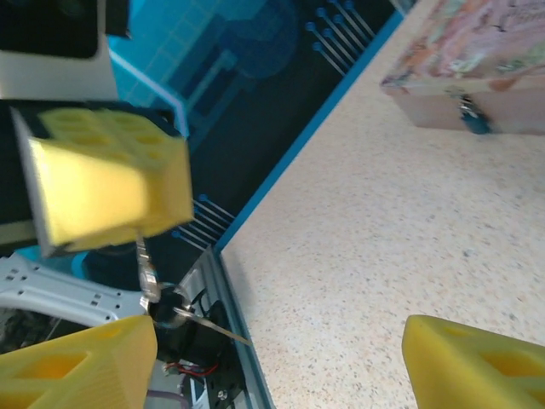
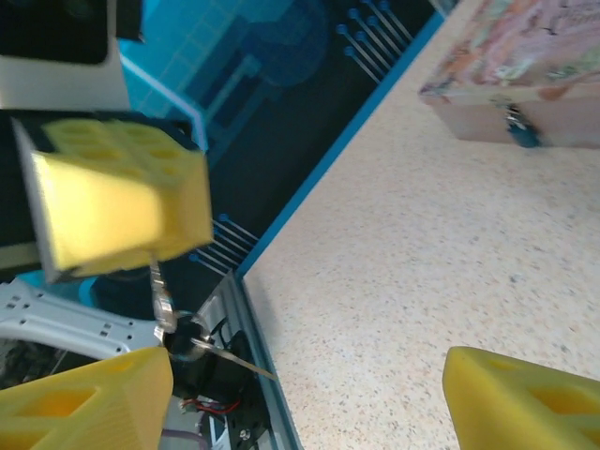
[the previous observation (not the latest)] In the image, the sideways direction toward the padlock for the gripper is right.
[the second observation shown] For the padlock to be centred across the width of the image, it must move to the left.
